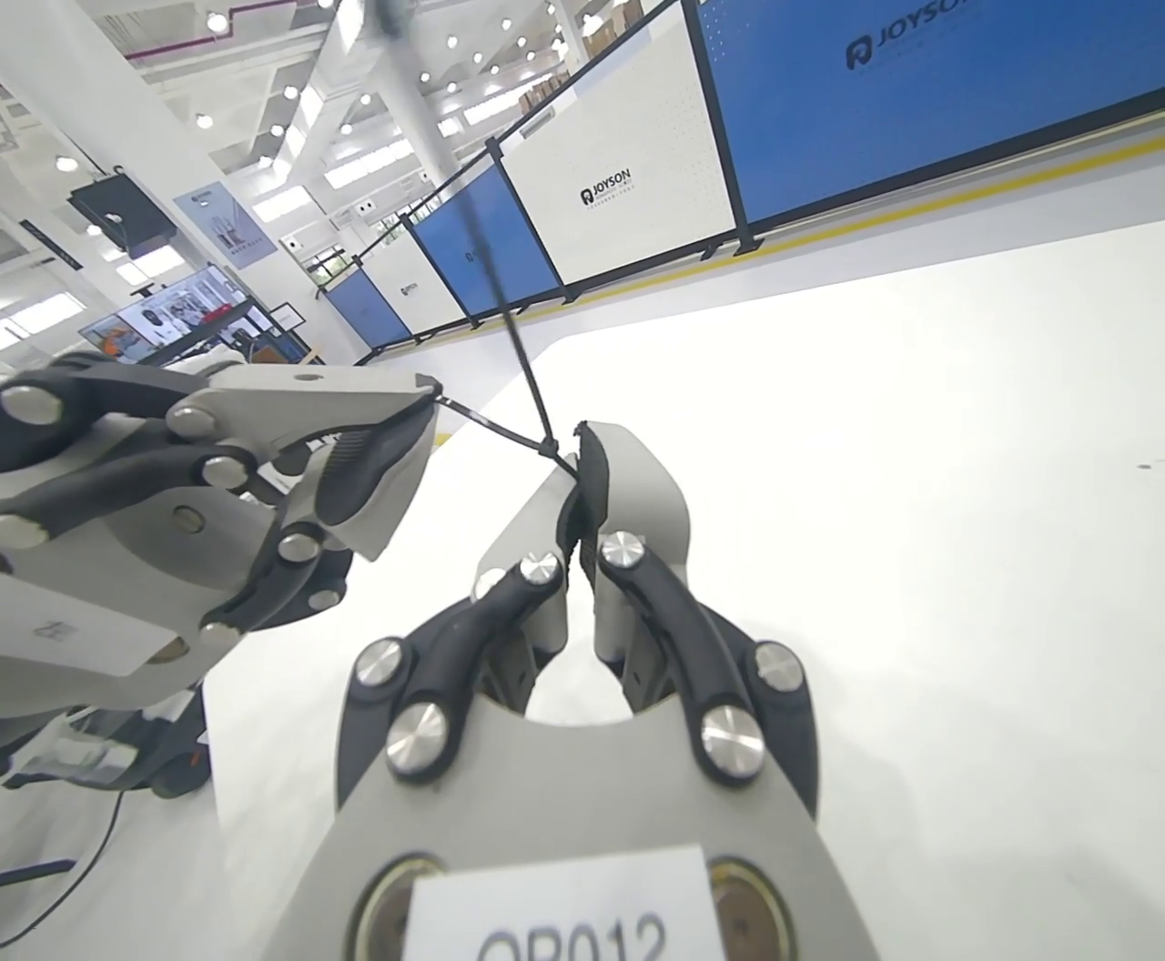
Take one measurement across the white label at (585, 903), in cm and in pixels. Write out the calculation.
Real span: about 3.3 cm
Endpoints: (411, 903), (712, 903)
Span in pixels = 712 - 411 = 301 px
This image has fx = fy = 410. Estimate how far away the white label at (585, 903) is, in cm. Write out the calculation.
Depth = focal length * real span / span in pixels = 410 * 3.3 / 301 = 4.5 cm
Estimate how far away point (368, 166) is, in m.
5.453
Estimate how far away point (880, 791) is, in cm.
13.7
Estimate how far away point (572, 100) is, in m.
2.116
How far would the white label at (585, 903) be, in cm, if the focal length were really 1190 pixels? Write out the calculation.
Depth = focal length * real span / span in pixels = 1190 * 3.3 / 301 = 13.0 cm
